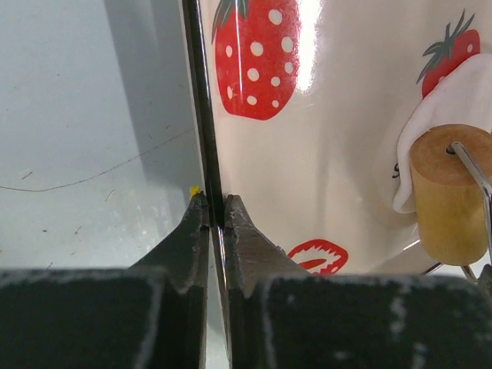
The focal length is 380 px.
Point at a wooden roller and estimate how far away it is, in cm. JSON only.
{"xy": [452, 229], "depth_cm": 19.9}
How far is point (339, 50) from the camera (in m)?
0.16
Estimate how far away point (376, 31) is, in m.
0.16
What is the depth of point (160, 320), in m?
0.04
